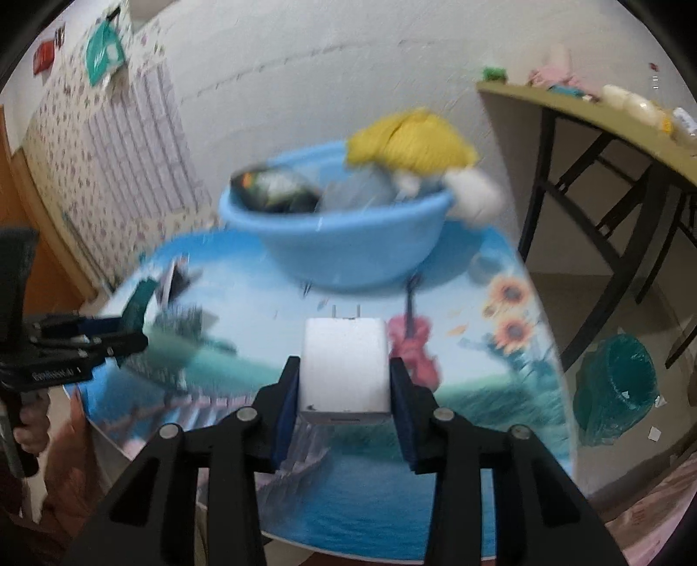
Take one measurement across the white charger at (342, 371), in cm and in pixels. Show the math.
Actual size ≈ 3.8 cm
Edge pixels: (299, 371), (389, 371)
Size in pixels = 389 - 299 = 90 px
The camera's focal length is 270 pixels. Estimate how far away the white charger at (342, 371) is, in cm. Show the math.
Distance = focal length · actual size / size in pixels = 270 · 3.8 / 90 = 11.4 cm
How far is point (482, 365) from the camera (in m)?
0.172
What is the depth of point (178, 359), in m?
0.214
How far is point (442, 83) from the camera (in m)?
0.494
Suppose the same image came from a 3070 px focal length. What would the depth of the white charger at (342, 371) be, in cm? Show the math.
Distance = focal length · actual size / size in pixels = 3070 · 3.8 / 90 = 129.6 cm
